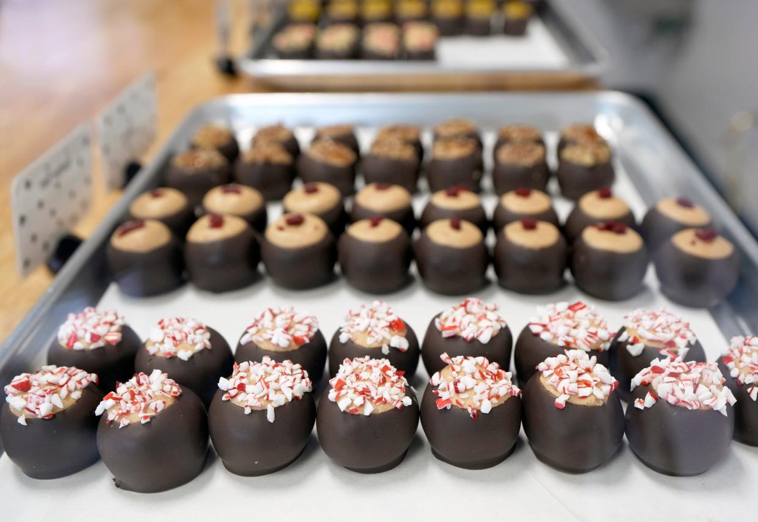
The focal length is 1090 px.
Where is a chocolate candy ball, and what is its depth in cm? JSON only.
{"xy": [262, 418], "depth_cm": 31.3}
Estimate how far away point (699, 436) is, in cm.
31.0
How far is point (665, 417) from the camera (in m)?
0.312
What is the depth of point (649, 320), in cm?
34.4
